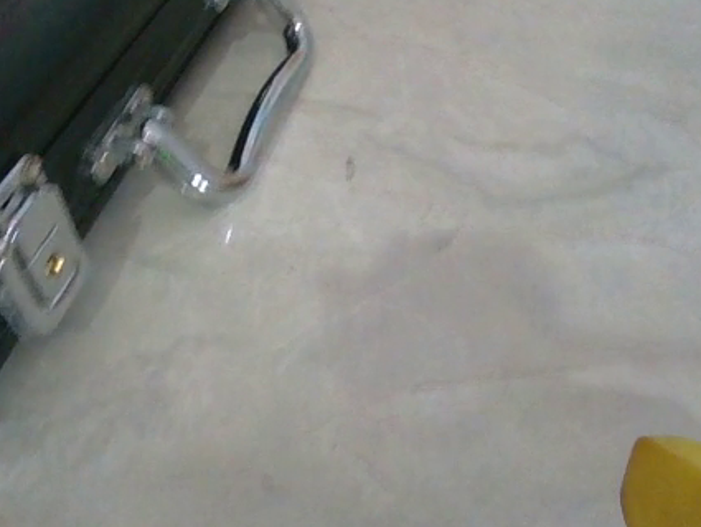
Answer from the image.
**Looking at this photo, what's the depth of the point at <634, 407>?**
Around 6.6 in

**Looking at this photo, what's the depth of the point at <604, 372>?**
Around 6.8 in

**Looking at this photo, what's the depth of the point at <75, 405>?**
Around 6.2 in

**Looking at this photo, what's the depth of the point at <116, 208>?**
Around 7.8 in

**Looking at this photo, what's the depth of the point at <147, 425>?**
Around 6.2 in

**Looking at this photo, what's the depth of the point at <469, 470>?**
Around 6.1 in

